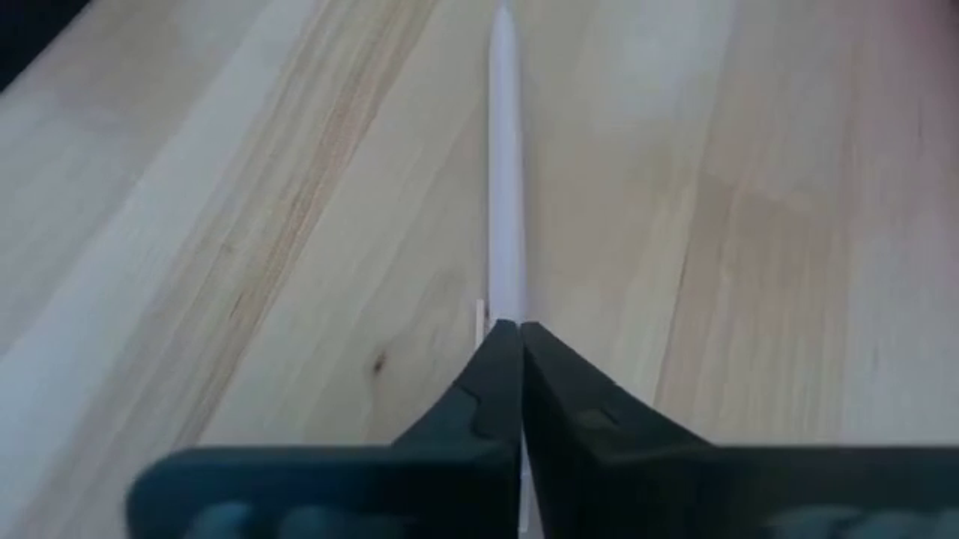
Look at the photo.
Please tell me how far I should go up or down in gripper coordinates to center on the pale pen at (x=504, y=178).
Up: 1.3 in.
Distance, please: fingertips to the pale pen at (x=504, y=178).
1.7 in.
